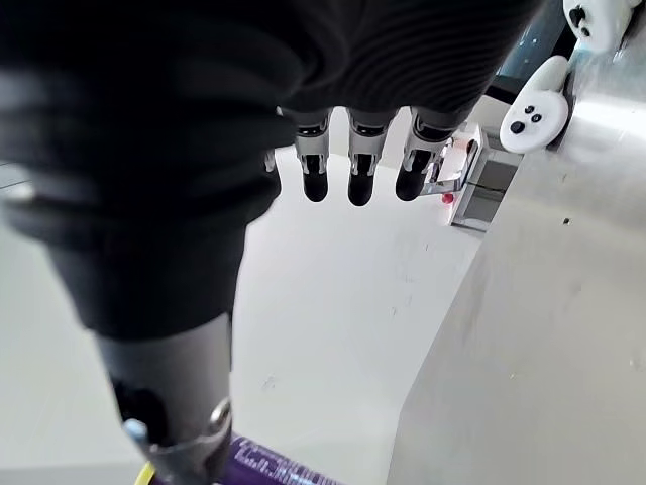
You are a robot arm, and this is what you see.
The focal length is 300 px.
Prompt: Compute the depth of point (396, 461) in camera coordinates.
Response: It's 61.7cm away.

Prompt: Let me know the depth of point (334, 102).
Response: Somewhere near 8.7cm.

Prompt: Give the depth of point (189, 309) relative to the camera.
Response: Approximately 6.1cm.

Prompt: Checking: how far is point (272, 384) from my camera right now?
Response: Its depth is about 68.2cm.

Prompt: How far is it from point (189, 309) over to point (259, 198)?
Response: 2.6cm

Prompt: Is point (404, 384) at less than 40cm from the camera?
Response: no

